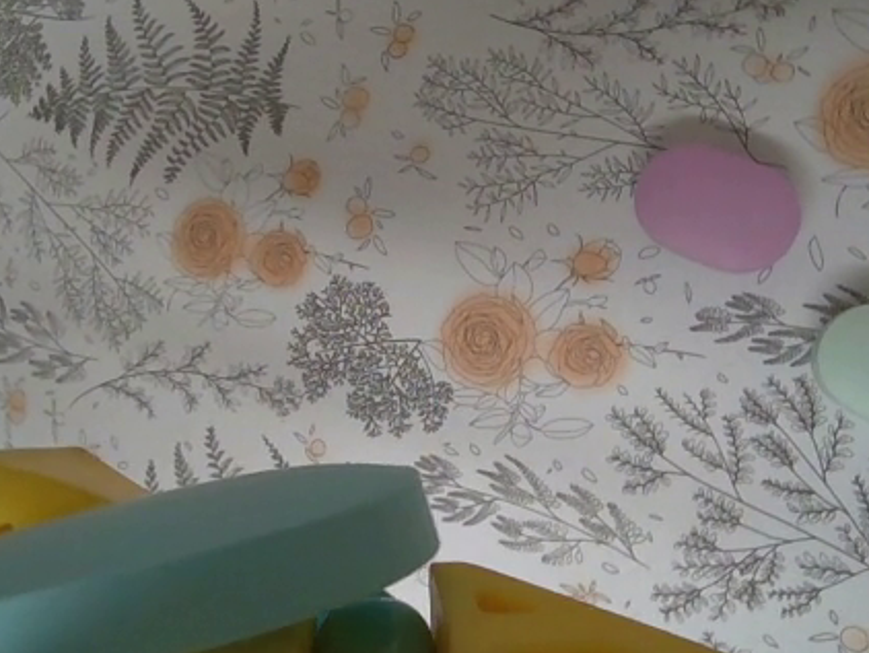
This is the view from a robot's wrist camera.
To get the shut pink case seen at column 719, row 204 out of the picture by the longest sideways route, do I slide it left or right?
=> Left.
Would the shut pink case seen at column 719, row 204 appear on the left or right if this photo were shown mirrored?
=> Left.
